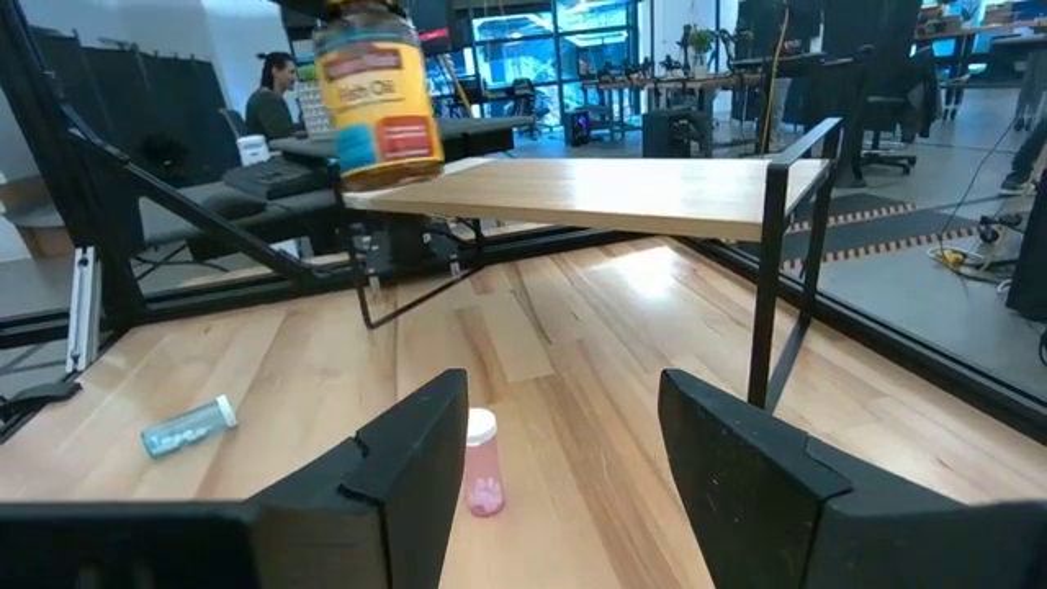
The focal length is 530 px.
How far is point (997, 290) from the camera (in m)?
2.206
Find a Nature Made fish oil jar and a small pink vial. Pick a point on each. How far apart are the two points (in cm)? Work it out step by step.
Nature Made fish oil jar: pixel (368, 46), depth ≈ 34.7 cm
Small pink vial: pixel (485, 498), depth ≈ 31.1 cm
Gap across the image ≈ 29.2 cm
Depth gap = 34.7 − 31.1 = 3.6 cm
Straight-line distance = √(gap across the image² + depth gap²) = √(29.2² + 3.6²) = 29.4 cm
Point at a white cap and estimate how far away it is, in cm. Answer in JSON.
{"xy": [481, 418], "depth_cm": 29.9}
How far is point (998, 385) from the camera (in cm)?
34.7
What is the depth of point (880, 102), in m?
3.959
